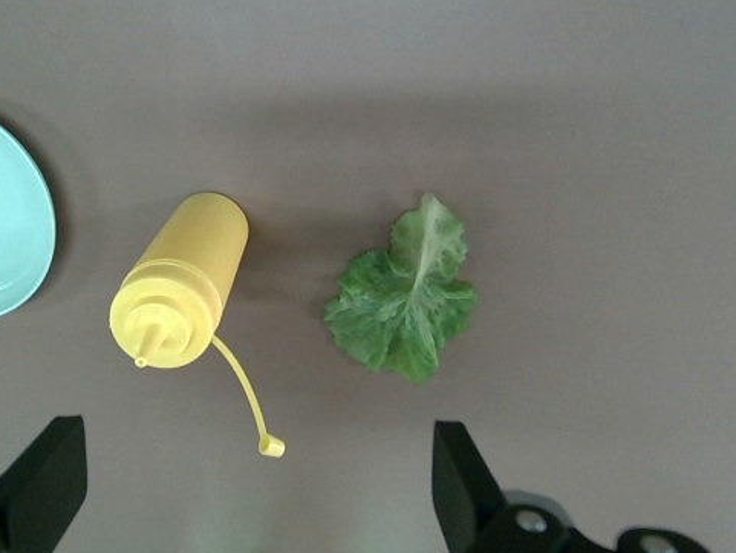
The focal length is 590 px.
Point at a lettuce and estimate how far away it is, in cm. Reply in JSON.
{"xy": [403, 302], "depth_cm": 49.7}
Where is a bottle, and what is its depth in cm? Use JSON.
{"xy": [169, 302], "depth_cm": 33.9}
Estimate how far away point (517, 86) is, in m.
0.446
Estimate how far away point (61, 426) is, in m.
0.143
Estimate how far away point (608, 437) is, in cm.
54.8
